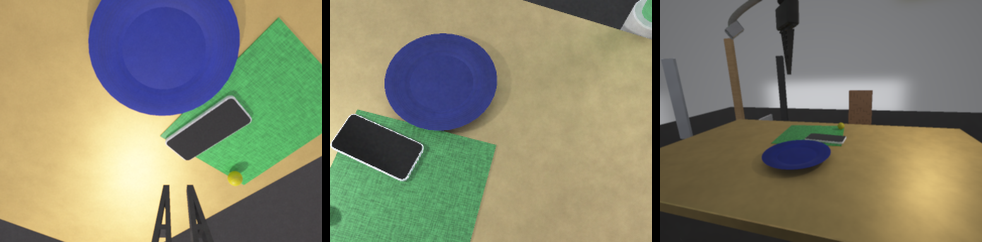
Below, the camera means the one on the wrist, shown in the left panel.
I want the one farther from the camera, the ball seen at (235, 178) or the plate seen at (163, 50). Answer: the ball
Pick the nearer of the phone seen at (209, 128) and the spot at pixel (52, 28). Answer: the spot at pixel (52, 28)
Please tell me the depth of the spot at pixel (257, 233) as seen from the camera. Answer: ~226.8 cm
